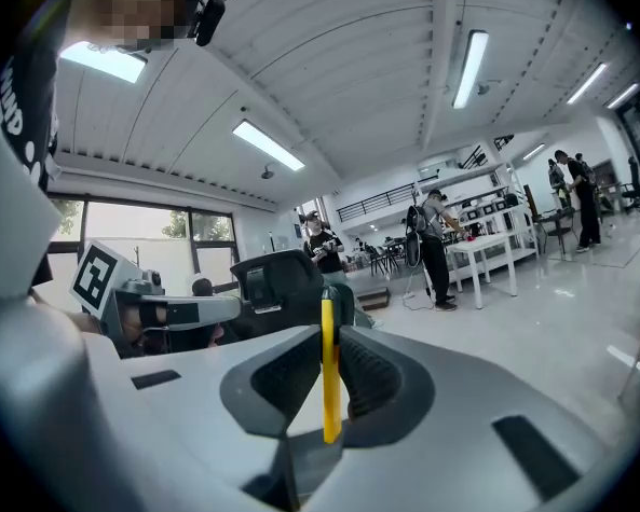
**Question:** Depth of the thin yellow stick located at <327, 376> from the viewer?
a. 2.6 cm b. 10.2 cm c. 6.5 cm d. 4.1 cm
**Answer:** b.

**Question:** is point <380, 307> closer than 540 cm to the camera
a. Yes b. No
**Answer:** a.

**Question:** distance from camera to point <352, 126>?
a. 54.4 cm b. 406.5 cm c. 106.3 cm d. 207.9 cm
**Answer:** d.

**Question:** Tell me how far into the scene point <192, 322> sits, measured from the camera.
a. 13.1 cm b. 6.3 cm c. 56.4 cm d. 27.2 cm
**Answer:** a.

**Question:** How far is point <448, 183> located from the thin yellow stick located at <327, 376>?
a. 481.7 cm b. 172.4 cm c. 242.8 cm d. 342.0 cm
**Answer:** d.

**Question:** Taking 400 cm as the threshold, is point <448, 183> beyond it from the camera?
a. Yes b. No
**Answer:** b.

